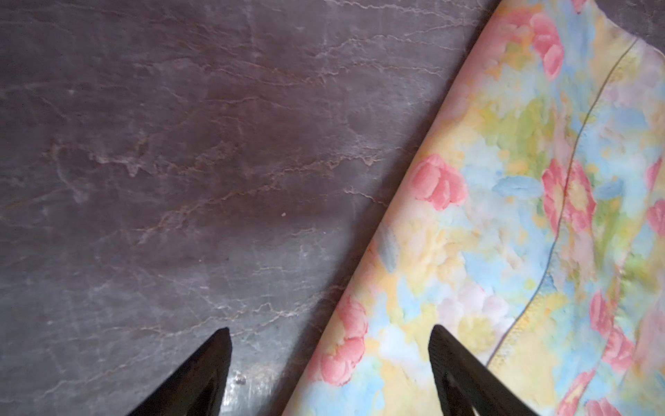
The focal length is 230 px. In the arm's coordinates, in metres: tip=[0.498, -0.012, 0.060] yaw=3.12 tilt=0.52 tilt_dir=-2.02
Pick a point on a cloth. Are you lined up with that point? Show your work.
Cloth: at (522, 216)
Spot straight below the gripper: (312, 297)
Error right in the image ≈ 0.131 m
Error up in the image ≈ 0.044 m
Image right, in the arm's axes = (cos(yaw), sin(yaw)) = (cos(3.12), sin(3.12)) = (-1.000, 0.022)
Image up, in the arm's axes = (-sin(yaw), cos(yaw)) = (-0.022, -1.000)
Move = error right × image right + error up × image up = 0.131 × (-1.000, 0.022) + 0.044 × (-0.022, -1.000) = (-0.132, -0.041) m
Goal = tip + move = (0.498, -0.012) + (-0.132, -0.041) = (0.366, -0.053) m
Length of the move = √((-0.132)² + (-0.041)²) = 0.138 m
Lined up (within 0.02 m)? 0.138 ≥ 0.02, so no
